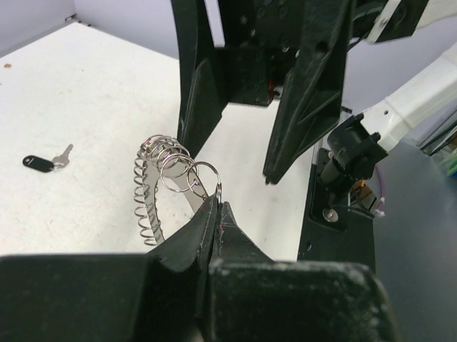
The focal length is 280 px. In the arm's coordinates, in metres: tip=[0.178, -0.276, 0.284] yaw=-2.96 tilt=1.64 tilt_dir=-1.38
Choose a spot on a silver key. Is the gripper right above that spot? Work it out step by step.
Silver key: at (61, 160)
Where the gripper would land: (177, 334)
Offset right in the image ≈ -0.226 m
Offset up in the image ≈ 0.239 m
Image right, in the arm's axes = (cos(yaw), sin(yaw)) = (cos(-2.96), sin(-2.96)) = (-0.984, -0.181)
Image up, in the arm's axes = (-sin(yaw), cos(yaw)) = (0.181, -0.984)
Move = offset right * image right + offset up * image up = -0.226 * (-0.984, -0.181) + 0.239 * (0.181, -0.984) = (0.266, -0.194) m
Target = tip + move = (0.178, -0.276) + (0.266, -0.194) = (0.444, -0.470) m
Distance to move = sqrt(0.266^2 + (-0.194)^2) = 0.329 m
Lined up (within 0.02 m)? 0.329 >= 0.02, so no
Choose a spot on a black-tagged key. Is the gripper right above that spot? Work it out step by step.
Black-tagged key: at (32, 162)
Where the gripper would land: (177, 334)
Offset right in the image ≈ -0.263 m
Offset up in the image ≈ 0.224 m
Image right, in the arm's axes = (cos(yaw), sin(yaw)) = (cos(-2.96), sin(-2.96)) = (-0.984, -0.181)
Image up, in the arm's axes = (-sin(yaw), cos(yaw)) = (0.181, -0.984)
Move = offset right * image right + offset up * image up = -0.263 * (-0.984, -0.181) + 0.224 * (0.181, -0.984) = (0.299, -0.173) m
Target = tip + move = (0.178, -0.276) + (0.299, -0.173) = (0.477, -0.449) m
Distance to move = sqrt(0.299^2 + (-0.173)^2) = 0.345 m
Lined up (within 0.02 m)? 0.345 >= 0.02, so no
